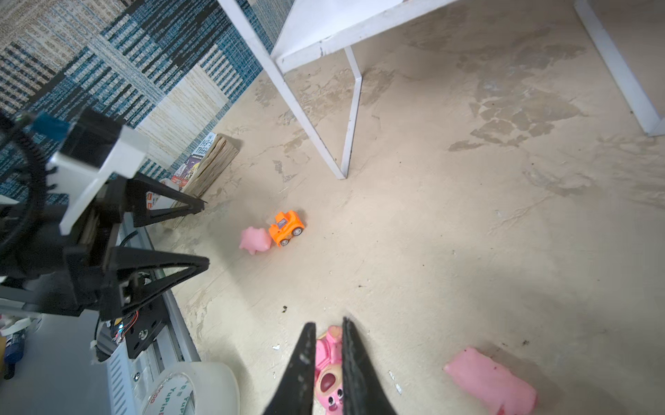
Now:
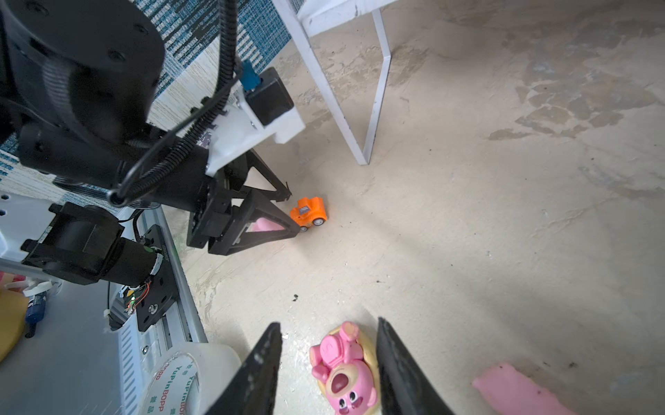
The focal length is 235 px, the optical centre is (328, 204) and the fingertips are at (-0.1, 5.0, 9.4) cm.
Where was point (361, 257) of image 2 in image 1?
[343, 265]
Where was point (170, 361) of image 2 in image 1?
[165, 383]
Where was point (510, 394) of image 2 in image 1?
[472, 373]
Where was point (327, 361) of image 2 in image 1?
[316, 364]
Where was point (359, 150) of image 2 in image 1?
[336, 166]
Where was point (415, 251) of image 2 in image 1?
[391, 255]
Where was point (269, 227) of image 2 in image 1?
[256, 243]
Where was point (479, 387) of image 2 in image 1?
[449, 372]
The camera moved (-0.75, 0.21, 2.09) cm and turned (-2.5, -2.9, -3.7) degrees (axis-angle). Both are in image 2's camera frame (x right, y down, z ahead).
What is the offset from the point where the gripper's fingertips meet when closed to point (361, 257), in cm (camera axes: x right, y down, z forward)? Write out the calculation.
Match in image 1: (343, 265)
Lens distortion: small, but non-square pixels can throw off triangulation
Depth by eye ≈ 24.4 cm
Right of the camera ≈ 3.4 cm
Down from the camera ≈ 5.2 cm
Offset = (right, down, depth) - fingertips = (3.4, 5.2, 24.4) - (-0.1, 5.0, 9.4) = (3.5, 0.2, 15.0) cm
Would the fingertips close on that exact spot? no
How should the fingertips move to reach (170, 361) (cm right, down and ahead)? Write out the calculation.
Match in image 1: (165, 383)
Lens distortion: small
Without the rotation = (165, 383) rotated by (2.5, 2.9, 3.7) degrees = (176, 352)
Disparity in y = 352 - 361 = -9 px, too small to triangulate
Depth by eye ≈ 24.1 cm
Right of the camera ≈ -16.3 cm
Down from the camera ≈ 15.2 cm
Offset = (right, down, depth) - fingertips = (-16.3, 15.2, 24.1) - (-0.1, 5.0, 9.4) = (-16.2, 10.2, 14.7) cm
Would the fingertips close on that exact spot? no
